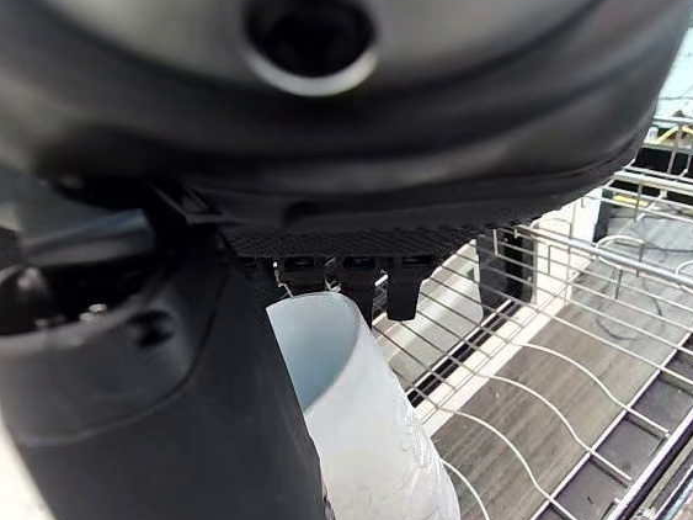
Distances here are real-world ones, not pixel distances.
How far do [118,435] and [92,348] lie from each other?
0.015m

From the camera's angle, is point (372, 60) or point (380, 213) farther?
point (380, 213)

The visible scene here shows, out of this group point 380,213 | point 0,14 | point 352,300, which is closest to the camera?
point 0,14

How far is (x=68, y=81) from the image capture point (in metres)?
0.047

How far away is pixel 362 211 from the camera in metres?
0.067

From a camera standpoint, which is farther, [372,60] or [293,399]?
[293,399]

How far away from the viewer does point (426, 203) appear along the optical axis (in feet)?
0.217

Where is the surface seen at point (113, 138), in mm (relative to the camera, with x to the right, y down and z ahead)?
(-31, -16, 51)

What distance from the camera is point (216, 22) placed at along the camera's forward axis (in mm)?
45

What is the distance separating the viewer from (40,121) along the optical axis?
0.049 meters

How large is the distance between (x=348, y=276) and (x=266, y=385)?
83 mm

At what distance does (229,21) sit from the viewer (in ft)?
0.146

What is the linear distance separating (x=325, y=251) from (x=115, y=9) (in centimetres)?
5.5

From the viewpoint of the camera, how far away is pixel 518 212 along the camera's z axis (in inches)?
2.71

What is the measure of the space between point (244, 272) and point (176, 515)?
43 mm

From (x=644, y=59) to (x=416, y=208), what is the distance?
37 mm

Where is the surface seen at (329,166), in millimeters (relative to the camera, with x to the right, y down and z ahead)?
(-3, -14, 57)

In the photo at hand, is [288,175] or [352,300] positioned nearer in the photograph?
[288,175]

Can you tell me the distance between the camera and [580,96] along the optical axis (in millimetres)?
53

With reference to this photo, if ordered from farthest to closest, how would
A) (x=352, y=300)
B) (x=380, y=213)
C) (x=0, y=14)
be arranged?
1. (x=352, y=300)
2. (x=380, y=213)
3. (x=0, y=14)

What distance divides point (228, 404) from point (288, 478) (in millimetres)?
28

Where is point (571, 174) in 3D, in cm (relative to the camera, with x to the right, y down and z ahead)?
(3.8, -1.4, 6.3)

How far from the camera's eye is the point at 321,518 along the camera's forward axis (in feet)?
0.295
